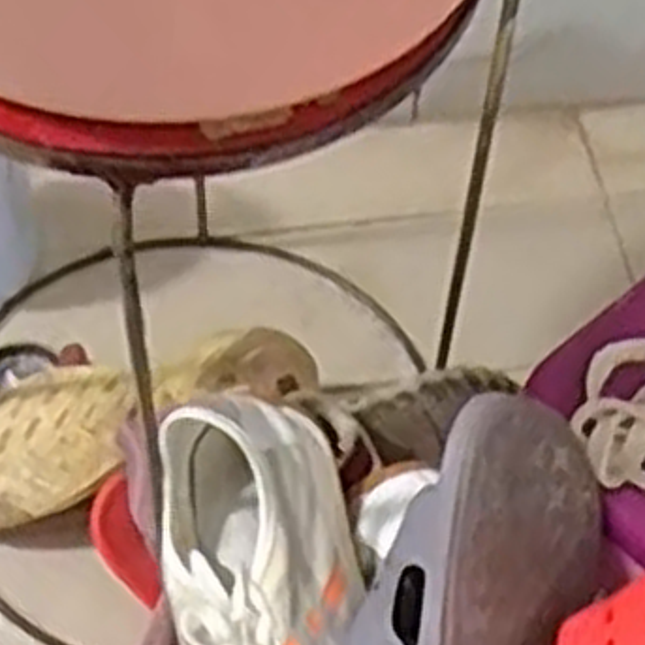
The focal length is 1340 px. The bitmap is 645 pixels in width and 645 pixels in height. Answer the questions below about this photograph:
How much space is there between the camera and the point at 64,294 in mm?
1009

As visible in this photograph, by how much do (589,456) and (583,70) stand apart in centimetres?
51.6

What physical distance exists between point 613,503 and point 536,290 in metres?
0.34

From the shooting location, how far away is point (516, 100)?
3.533 ft

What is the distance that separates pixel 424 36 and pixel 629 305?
236mm

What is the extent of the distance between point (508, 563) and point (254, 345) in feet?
1.09

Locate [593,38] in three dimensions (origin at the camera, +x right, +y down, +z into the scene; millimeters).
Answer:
(206, -215, 1041)

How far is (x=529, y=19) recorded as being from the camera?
39.75 inches

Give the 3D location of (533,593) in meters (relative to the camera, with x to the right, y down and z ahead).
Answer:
(0.097, 0.125, 0.612)

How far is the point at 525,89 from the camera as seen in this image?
1.07 m

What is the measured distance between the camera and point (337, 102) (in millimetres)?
515

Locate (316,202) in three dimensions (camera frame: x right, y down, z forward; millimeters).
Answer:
(-4, -96, 1098)

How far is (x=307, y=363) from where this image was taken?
903 mm

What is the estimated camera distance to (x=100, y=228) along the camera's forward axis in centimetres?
101.2

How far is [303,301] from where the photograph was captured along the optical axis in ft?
3.23

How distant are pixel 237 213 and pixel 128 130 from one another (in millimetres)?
576

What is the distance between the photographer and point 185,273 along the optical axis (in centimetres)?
99.3
